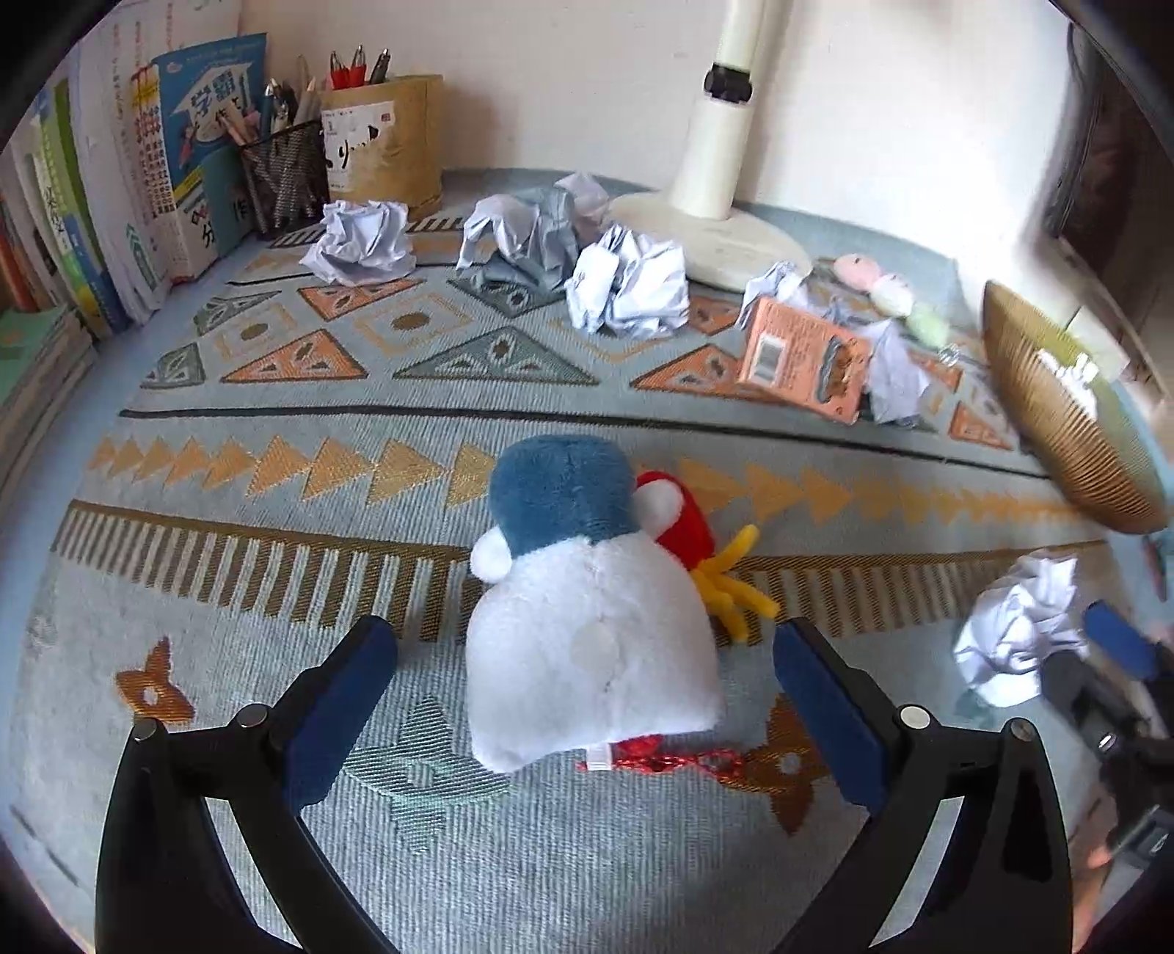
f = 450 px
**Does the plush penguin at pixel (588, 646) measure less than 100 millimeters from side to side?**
Yep

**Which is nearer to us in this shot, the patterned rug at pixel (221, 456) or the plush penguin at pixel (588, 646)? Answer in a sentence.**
The plush penguin is the nearer one.

